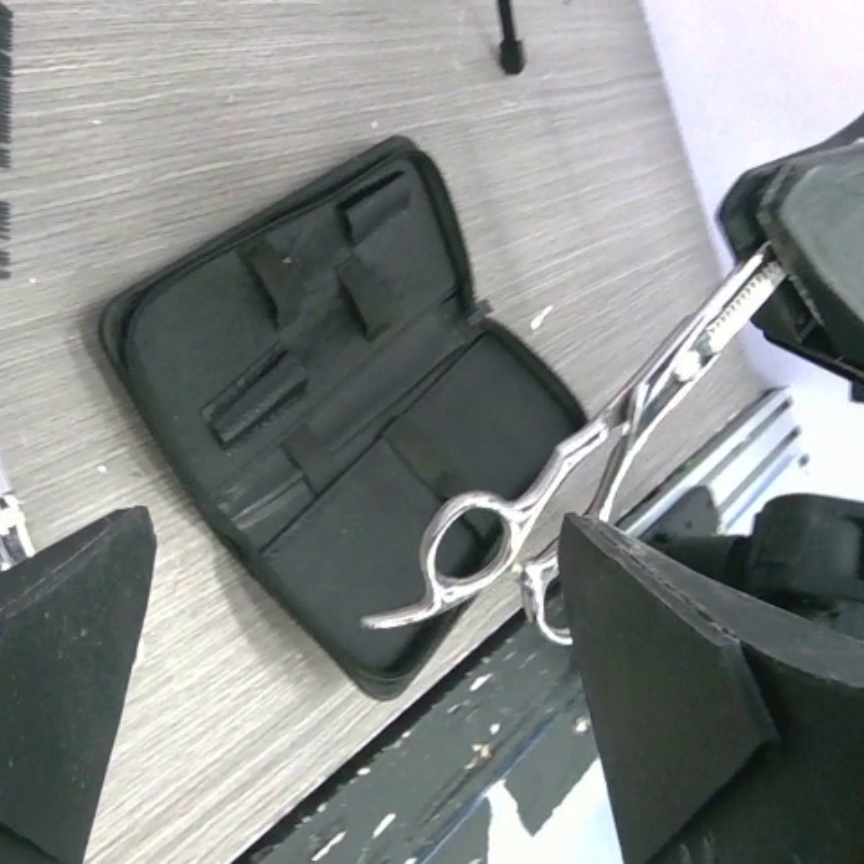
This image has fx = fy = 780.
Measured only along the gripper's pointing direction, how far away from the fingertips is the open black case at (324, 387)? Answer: 0.178 m along the approach axis.
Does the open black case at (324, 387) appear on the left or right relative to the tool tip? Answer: Left, judging by the image.
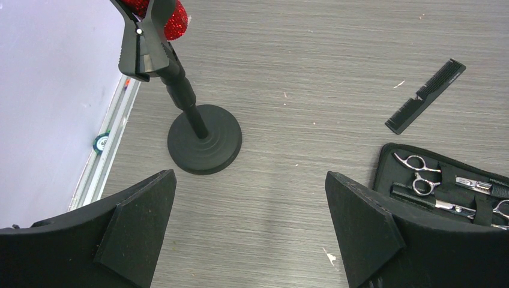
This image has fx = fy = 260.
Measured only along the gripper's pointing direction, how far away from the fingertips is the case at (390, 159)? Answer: 0.136 m along the approach axis.
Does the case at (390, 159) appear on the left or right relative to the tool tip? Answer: Right, judging by the image.
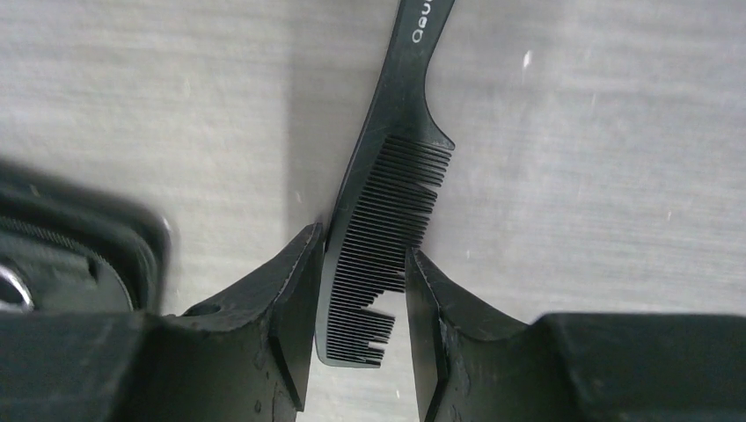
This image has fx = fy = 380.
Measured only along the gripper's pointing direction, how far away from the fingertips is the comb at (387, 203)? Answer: 0.010 m along the approach axis.
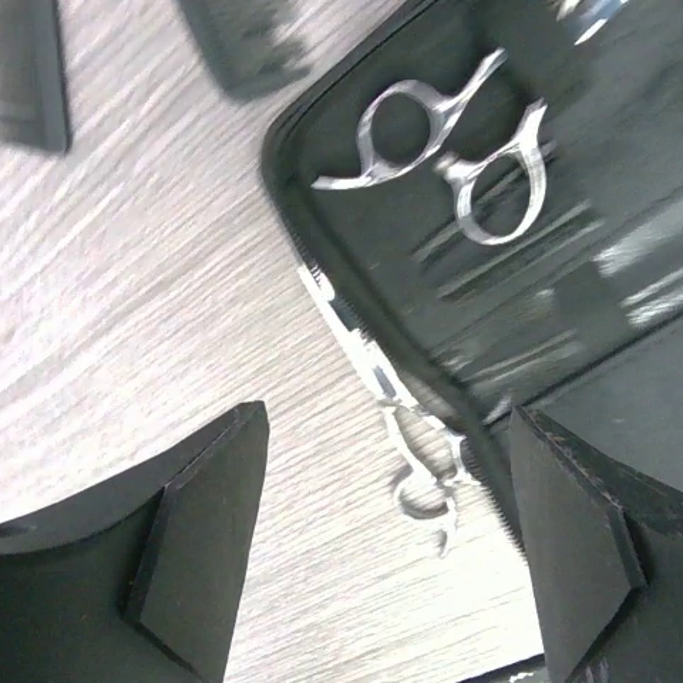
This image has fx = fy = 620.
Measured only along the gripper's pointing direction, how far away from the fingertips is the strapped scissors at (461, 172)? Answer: 0.074 m along the approach axis.
